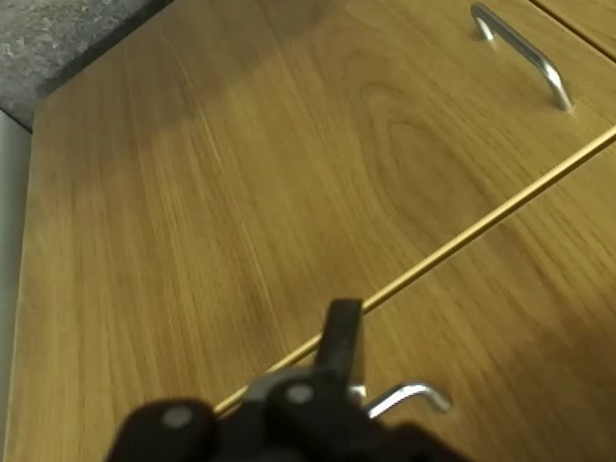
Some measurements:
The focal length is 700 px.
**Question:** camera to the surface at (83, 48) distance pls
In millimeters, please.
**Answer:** approx. 961 mm

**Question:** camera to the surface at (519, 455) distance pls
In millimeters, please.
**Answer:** approx. 275 mm

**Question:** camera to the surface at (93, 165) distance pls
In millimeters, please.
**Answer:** approx. 664 mm

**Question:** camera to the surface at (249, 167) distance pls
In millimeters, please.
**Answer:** approx. 520 mm

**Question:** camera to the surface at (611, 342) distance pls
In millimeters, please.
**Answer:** approx. 281 mm

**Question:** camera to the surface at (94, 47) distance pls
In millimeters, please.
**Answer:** approx. 963 mm

